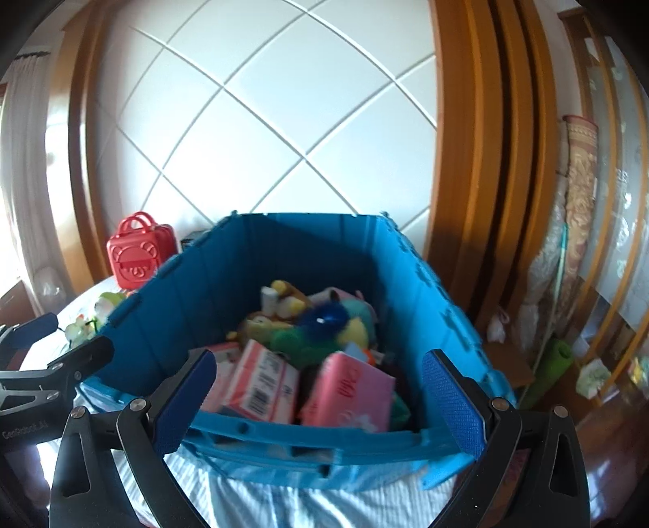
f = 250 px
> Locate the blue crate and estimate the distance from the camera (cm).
(284,443), 13 centimeters
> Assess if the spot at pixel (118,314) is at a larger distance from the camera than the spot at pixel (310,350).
nope
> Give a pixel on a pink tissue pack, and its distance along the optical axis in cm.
(349,394), 24 centimeters
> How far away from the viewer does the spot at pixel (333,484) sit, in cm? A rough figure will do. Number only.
27
